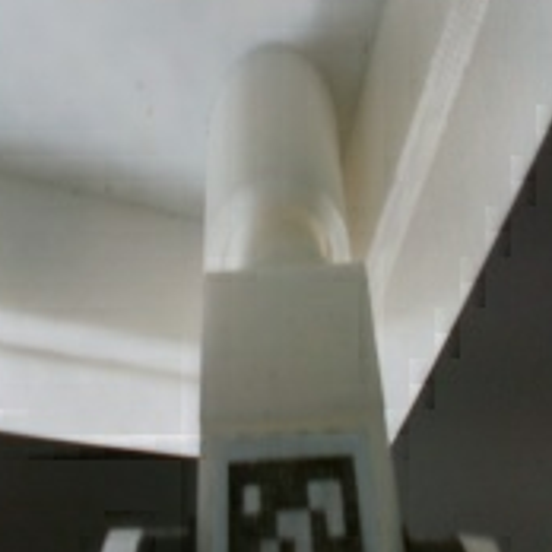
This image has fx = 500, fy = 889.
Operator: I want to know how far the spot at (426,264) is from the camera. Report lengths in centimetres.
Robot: 11.5 cm
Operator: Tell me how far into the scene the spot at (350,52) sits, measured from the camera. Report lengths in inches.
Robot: 4.7 in
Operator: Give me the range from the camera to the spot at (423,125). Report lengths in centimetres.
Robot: 9.7 cm
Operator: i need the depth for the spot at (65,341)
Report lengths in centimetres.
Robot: 11.6 cm
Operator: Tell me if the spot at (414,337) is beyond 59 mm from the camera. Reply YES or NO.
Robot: YES
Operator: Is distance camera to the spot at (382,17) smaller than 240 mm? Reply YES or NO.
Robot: YES
